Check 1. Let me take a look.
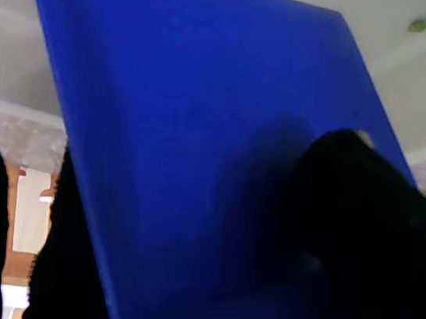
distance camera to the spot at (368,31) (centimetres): 18.8
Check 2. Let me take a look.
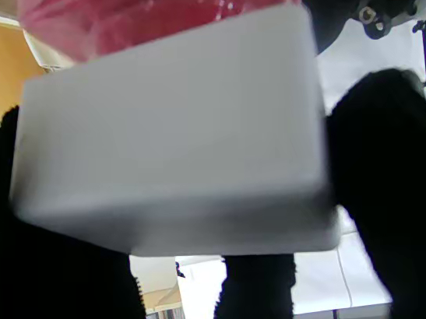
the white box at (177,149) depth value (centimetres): 7.6
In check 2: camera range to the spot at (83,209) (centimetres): 7.7
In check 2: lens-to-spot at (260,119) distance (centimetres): 7.7
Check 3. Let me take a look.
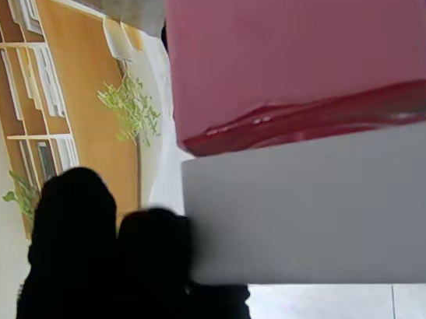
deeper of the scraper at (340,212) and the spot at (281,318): spot at (281,318)
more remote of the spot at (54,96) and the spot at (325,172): spot at (54,96)
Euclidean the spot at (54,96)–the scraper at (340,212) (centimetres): 50.7
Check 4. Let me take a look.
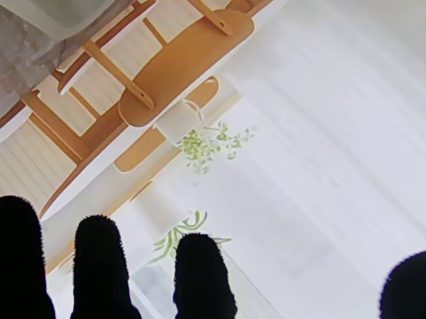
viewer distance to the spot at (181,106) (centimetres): 48.0
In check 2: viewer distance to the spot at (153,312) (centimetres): 91.9
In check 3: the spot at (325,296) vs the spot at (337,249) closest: spot at (337,249)
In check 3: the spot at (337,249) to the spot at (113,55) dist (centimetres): 66.4
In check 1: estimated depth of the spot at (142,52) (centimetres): 9.6
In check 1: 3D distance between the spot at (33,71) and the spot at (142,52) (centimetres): 10.5
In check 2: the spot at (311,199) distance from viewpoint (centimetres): 7.7
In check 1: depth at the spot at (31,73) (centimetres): 17.8
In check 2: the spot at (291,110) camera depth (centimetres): 7.7
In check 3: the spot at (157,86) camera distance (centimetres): 79.4
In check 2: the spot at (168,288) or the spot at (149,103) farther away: spot at (168,288)
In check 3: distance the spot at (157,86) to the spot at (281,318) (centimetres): 117.3
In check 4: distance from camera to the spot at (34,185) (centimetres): 47.0
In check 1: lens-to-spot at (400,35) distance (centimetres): 19.0
